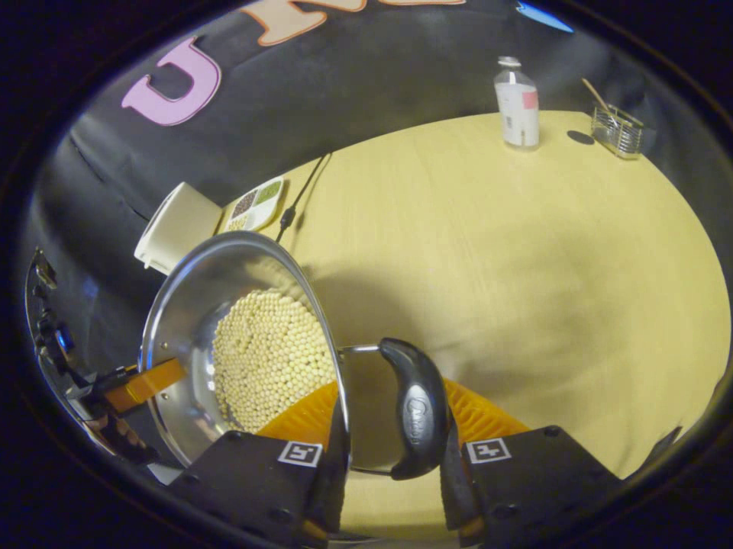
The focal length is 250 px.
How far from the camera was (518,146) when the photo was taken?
11.32 inches

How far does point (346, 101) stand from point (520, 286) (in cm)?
48.2

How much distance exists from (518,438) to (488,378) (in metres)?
0.151

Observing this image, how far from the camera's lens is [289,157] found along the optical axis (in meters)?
0.494

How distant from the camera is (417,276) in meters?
0.270

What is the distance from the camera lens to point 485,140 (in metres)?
0.335

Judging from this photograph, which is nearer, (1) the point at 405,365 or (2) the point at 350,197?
(1) the point at 405,365

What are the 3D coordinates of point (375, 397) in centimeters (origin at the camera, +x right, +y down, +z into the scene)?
(0.6, 13.0, 20.2)

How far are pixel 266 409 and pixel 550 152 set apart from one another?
54.5 centimetres

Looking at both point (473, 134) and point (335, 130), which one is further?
point (335, 130)

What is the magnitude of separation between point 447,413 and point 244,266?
0.211m

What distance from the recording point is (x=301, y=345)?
19.3 cm

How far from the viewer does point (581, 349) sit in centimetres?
15.6

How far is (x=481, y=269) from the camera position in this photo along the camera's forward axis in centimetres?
24.2

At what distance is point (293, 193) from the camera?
465 mm

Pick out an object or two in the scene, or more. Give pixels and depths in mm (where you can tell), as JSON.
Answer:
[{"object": "wire holder", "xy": [620, 131]}, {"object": "small bottle", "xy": [518, 106]}, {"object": "pot", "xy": [205, 290], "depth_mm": 228}, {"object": "yellow table", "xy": [508, 268], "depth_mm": 228}]

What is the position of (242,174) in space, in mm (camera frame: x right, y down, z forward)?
(-314, -283, 509)

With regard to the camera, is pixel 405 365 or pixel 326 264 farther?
pixel 326 264
